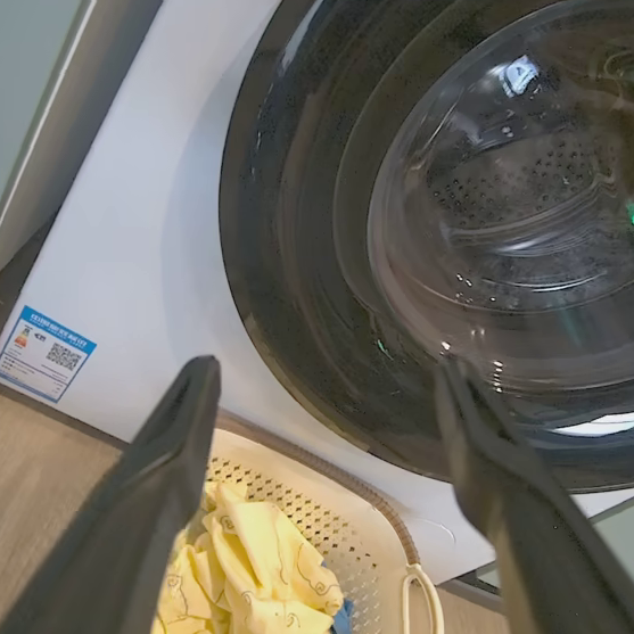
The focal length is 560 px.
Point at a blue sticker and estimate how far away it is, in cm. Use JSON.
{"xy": [44, 351], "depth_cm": 50.4}
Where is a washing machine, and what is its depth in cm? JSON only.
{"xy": [607, 140], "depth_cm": 36.2}
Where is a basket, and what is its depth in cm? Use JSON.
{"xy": [344, 516], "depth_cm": 57.8}
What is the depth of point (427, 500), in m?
0.584
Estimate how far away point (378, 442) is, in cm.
46.6
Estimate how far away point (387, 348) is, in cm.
43.4
